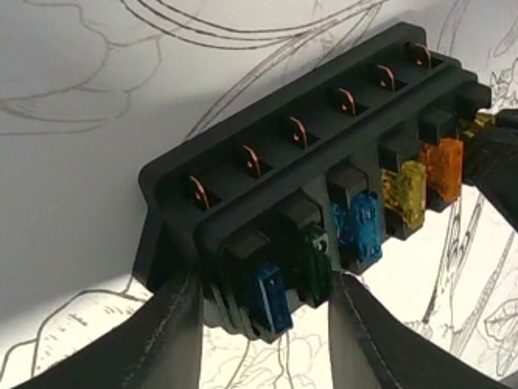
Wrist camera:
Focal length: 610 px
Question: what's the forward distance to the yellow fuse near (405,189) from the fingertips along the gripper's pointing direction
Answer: The yellow fuse near (405,189) is 2.1 cm ahead.

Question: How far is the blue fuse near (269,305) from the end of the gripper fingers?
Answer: Looks like 1.6 cm.

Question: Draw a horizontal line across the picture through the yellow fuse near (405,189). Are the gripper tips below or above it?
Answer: In the picture, the gripper tips are below the yellow fuse near (405,189).

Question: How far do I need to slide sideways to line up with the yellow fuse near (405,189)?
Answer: 4.0 cm to the right, roughly.

